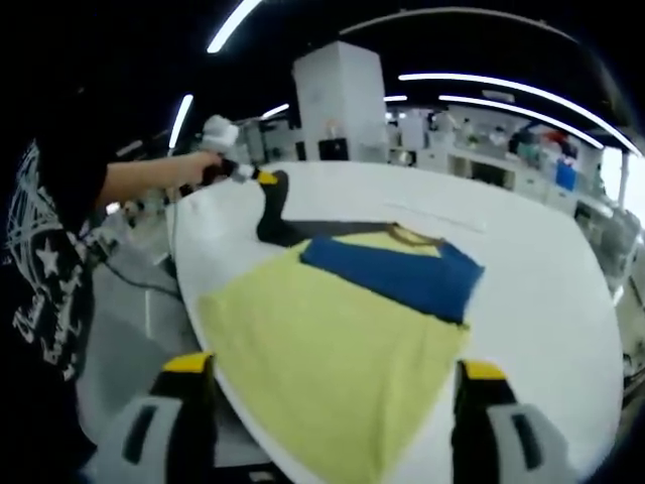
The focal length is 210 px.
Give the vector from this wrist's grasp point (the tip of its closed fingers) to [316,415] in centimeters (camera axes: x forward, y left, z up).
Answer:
(4.1, 2.5, -10.0)

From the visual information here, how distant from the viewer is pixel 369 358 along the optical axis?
22.1 cm

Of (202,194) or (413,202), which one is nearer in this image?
(413,202)

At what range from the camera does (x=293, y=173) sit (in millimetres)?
1168

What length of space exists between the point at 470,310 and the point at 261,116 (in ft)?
19.784

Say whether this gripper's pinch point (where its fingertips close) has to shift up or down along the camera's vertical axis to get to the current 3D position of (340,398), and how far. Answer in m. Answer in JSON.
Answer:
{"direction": "down", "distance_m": 0.087}

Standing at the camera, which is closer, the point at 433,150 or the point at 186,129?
the point at 433,150

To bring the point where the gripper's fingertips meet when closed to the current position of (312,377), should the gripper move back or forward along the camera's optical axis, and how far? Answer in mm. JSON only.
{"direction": "forward", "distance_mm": 80}

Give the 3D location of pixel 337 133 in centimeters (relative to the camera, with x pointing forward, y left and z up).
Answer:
(254.8, -8.6, 173.5)

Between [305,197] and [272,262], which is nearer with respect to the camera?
[272,262]

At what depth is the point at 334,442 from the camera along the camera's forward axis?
143mm

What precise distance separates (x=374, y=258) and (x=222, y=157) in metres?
0.348

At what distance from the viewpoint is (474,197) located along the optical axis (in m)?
0.632

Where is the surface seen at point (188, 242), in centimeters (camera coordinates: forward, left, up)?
(55.8, 44.5, 5.4)

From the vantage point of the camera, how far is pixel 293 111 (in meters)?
2.752

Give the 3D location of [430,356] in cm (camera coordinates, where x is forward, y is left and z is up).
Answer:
(20.6, -11.5, -11.1)

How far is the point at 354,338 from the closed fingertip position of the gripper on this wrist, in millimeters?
128

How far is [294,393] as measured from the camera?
192 millimetres

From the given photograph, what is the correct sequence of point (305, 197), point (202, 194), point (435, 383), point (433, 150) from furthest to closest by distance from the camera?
point (433, 150), point (202, 194), point (305, 197), point (435, 383)

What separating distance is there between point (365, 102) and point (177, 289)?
3.204 meters

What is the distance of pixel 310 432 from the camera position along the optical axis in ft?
0.505

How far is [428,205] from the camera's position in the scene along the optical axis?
576 millimetres

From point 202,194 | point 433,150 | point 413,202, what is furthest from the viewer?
point 433,150

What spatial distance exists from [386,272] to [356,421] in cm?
23.5

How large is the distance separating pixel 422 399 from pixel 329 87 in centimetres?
320.2

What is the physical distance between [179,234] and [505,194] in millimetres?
1345

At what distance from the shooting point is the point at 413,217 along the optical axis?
51.7 centimetres
